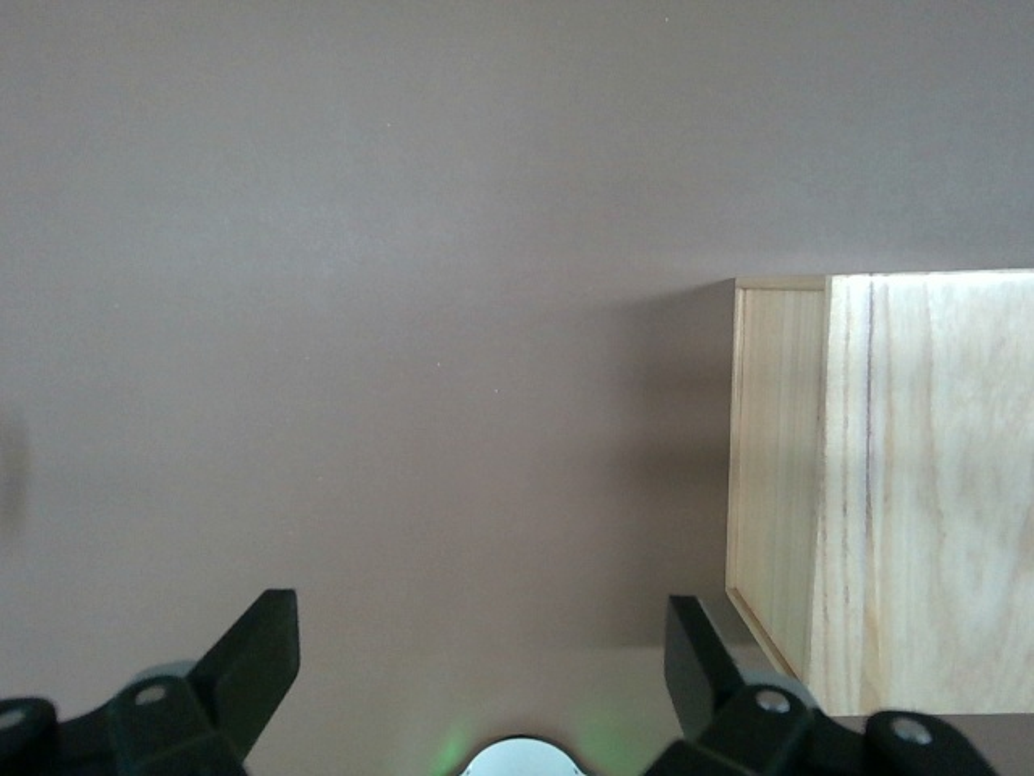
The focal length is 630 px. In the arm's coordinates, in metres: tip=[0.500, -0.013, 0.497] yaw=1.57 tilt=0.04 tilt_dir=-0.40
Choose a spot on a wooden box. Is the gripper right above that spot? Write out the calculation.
Wooden box: pixel (881, 477)
Spot straight below the gripper: (520, 393)
Gap right in the picture ≈ 0.270 m
Gap up in the picture ≈ -0.041 m
Picture right, in the arm's axes = (cos(yaw), sin(yaw)) = (cos(1.57), sin(1.57)) = (0.001, 1.000)
Picture up, in the arm's axes = (-sin(yaw), cos(yaw)) = (-1.000, 0.001)
Move = gap right × picture right + gap up × picture up = 0.270 × (0.001, 1.000) + (-0.041) × (-1.000, 0.001) = (0.041, 0.270) m
Target = tip + move = (0.500, -0.013) + (0.041, 0.270) = (0.541, 0.257) m
Distance to move = √(0.041² + 0.270²) = 0.273 m
Lined up (within 0.02 m)? 0.273 ≥ 0.02, so no
